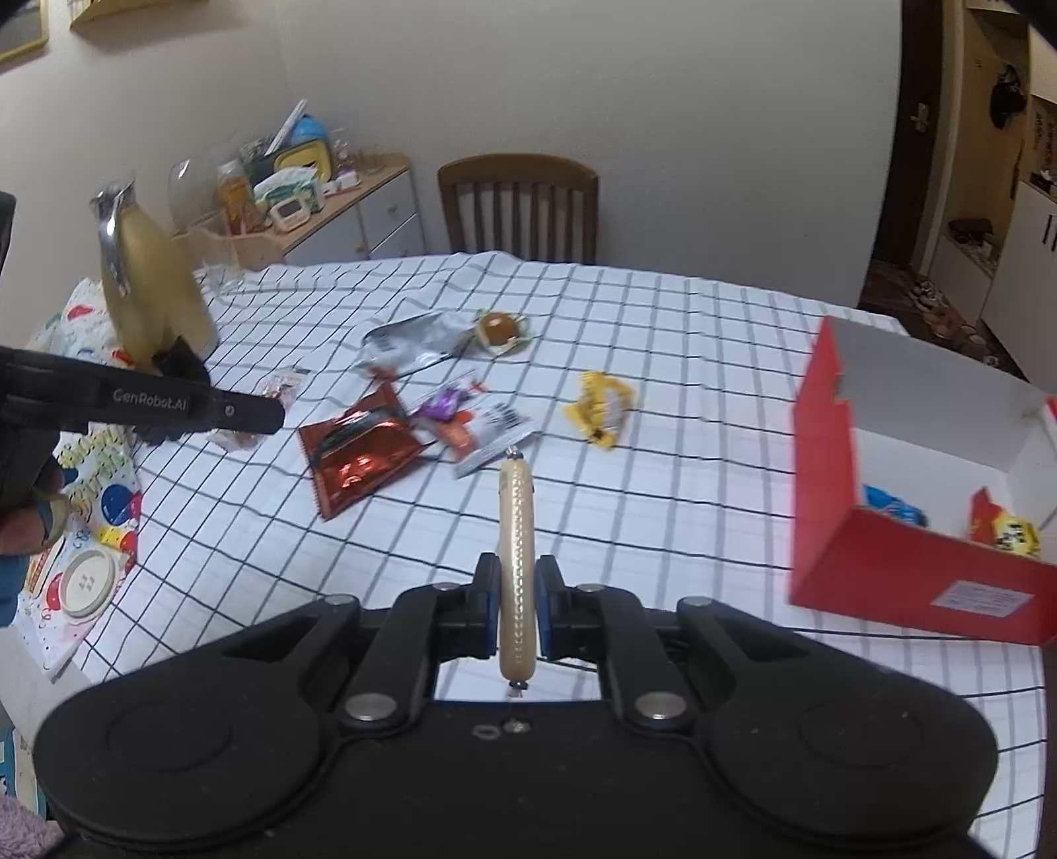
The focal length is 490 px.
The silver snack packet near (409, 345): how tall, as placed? Approximately 1.6 inches
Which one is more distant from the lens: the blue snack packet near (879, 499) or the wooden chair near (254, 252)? The wooden chair
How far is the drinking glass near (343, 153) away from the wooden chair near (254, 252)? Approximately 20.5 inches
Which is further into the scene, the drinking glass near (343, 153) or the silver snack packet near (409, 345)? The drinking glass
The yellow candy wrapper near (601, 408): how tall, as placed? Approximately 1.7 inches
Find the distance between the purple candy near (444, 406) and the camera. Approximately 15.7 inches
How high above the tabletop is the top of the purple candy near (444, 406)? Approximately 1.4 inches
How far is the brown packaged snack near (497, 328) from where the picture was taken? Approximately 19.5 inches
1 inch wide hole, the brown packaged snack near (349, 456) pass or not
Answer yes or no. No
